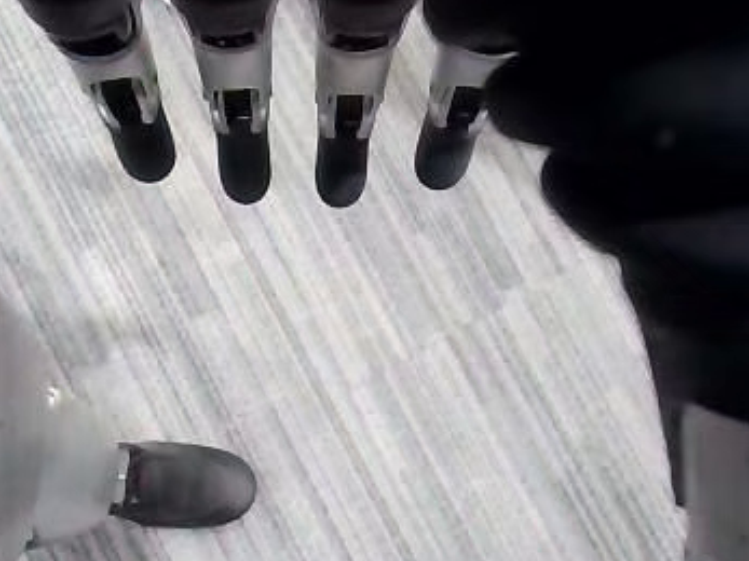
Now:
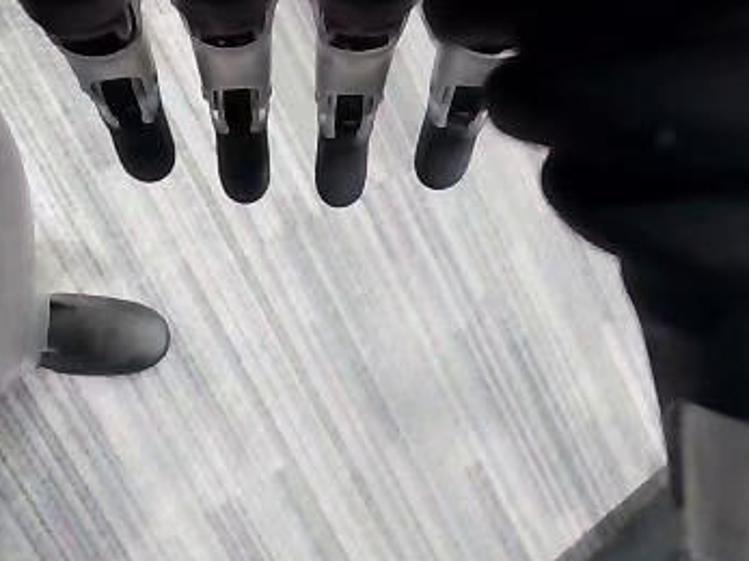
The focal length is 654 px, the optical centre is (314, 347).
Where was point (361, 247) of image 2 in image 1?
[449, 390]
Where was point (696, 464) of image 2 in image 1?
on the gripper
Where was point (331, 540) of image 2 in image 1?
out of view
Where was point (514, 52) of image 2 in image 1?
on the gripper
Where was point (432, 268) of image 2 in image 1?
[525, 412]
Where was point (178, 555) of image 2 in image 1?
out of view
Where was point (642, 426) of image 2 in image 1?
out of view
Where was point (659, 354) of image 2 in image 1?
on the gripper
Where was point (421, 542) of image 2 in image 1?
out of view
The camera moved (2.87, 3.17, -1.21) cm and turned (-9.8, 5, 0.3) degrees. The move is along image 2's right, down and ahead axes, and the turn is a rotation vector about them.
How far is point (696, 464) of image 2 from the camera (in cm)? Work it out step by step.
Match in image 1: it moves with the camera, so can't triangulate
Depth by eye ≈ 8.0 cm
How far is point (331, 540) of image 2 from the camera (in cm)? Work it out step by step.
Match in image 1: out of view, so can't triangulate
Depth by eye ≈ 61.1 cm
